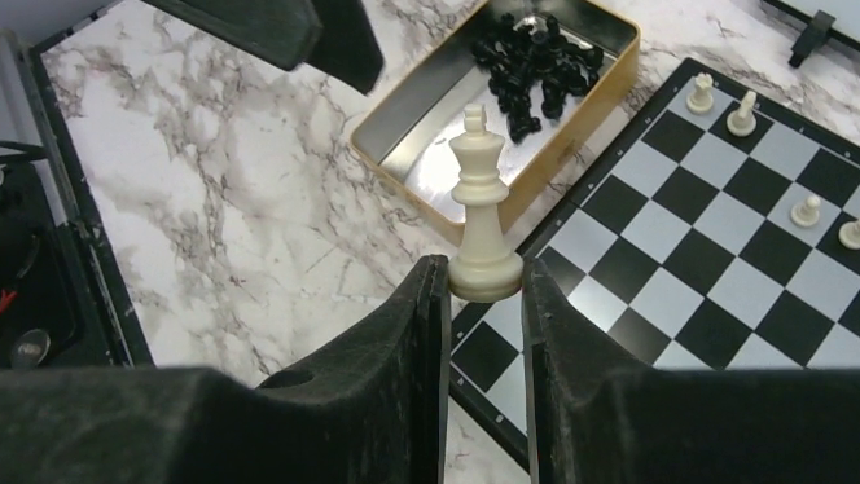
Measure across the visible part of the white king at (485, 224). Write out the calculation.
Real size ≈ 4.5 cm
Edges: (484, 114), (486, 302)
Size in pixels = √((486 − 484)² + (302 − 114)²) = 188 px
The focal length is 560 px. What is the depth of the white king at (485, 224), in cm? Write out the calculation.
Depth = focal length × real size ÷ size in pixels = 560 × 4.5 ÷ 188 = 13.4 cm
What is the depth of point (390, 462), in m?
0.06
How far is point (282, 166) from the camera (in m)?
0.45
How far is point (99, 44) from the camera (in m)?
0.56
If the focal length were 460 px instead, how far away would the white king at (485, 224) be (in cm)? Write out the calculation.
Depth = focal length × real size ÷ size in pixels = 460 × 4.5 ÷ 188 = 11.0 cm
